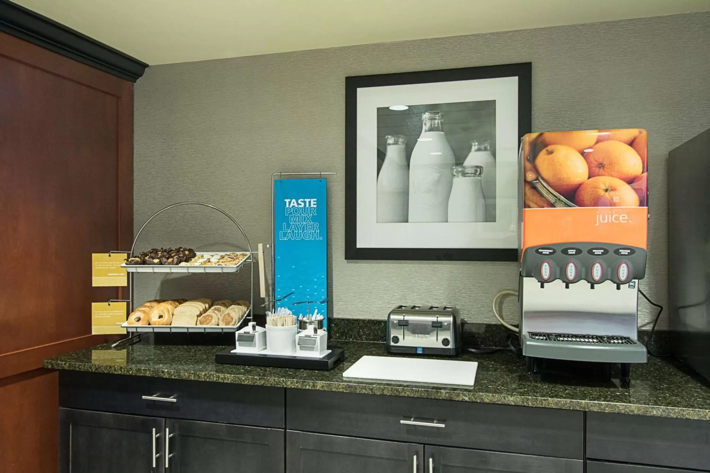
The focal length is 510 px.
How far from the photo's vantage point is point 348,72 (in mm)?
2449

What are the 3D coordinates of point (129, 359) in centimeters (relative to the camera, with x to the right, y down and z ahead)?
(-92, 50, 208)

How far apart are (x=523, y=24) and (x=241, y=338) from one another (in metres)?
1.77

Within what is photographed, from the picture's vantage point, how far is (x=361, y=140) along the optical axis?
2.42 meters

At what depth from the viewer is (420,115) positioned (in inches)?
92.7

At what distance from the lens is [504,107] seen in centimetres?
225

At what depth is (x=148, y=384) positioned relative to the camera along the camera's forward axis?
196cm

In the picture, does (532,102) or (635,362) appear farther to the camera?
(532,102)

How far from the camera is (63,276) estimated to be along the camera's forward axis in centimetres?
227

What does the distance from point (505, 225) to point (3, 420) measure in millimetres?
2185

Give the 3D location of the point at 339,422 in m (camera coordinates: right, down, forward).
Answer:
(-0.05, 0.64, 1.76)

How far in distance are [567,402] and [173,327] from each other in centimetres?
160

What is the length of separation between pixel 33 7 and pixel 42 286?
1.13 metres

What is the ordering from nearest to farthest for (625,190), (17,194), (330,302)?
(625,190)
(17,194)
(330,302)

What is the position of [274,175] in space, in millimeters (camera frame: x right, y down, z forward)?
(-400, -304, 2525)

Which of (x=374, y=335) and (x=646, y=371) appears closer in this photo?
(x=646, y=371)

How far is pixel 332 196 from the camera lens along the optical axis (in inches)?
97.3

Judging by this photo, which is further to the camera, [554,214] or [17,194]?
[17,194]

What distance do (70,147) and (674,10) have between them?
2.65 m

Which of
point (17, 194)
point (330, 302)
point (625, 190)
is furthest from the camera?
point (330, 302)

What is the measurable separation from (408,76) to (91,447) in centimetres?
207

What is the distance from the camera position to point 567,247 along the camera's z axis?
168cm

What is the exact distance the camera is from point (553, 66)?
222cm
